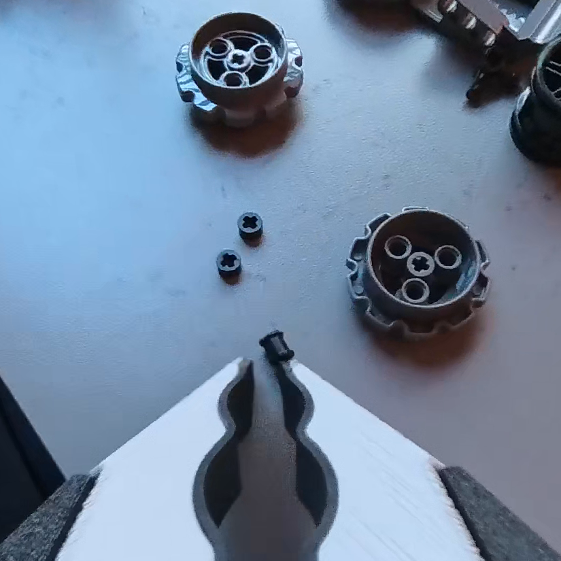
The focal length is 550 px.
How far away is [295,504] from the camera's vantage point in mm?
135

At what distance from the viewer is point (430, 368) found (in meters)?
0.154

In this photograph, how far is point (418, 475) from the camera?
9.0 cm

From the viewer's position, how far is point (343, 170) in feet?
0.617

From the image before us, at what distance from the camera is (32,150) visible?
0.636ft
